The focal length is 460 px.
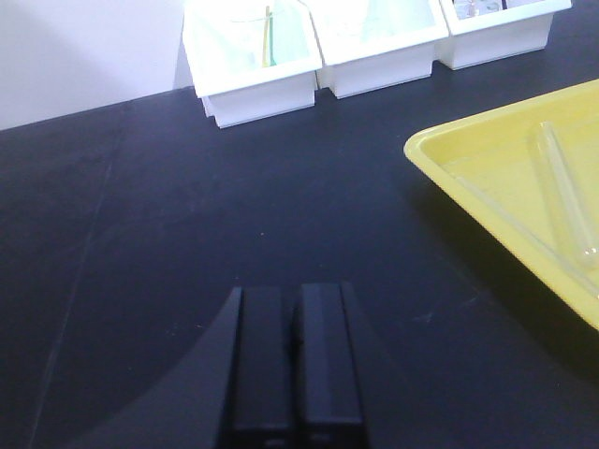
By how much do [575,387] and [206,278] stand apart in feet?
0.82

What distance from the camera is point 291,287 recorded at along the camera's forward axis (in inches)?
13.26

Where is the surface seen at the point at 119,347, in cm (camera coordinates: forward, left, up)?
(32.0, 11.8, -9.9)

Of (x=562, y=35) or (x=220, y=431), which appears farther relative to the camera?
(x=562, y=35)

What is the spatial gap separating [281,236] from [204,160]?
7.32 inches

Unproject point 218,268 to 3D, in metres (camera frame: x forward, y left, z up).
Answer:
(0.369, 0.058, -0.052)

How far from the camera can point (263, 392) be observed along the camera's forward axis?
0.265 ft

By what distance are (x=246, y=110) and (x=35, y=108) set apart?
38.5 cm

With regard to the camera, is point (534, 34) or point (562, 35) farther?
point (562, 35)

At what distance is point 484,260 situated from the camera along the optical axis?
12.76 inches

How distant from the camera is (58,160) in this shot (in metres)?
0.60

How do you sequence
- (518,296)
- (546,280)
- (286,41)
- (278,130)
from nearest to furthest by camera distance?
1. (546,280)
2. (518,296)
3. (278,130)
4. (286,41)

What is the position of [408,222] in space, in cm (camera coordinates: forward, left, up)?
(37.3, -9.6, -1.5)

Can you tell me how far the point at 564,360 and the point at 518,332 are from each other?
0.088 ft

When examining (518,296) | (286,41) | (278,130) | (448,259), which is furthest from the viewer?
(286,41)

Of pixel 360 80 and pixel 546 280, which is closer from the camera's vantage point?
pixel 546 280

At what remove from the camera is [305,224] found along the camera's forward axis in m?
0.40

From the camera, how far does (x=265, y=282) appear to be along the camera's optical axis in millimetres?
346

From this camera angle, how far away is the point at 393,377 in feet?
0.27

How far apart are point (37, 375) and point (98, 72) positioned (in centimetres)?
54.3

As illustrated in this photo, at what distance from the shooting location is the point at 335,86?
589 mm

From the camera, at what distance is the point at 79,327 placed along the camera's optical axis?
1.125ft

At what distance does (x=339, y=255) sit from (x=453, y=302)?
0.09 metres
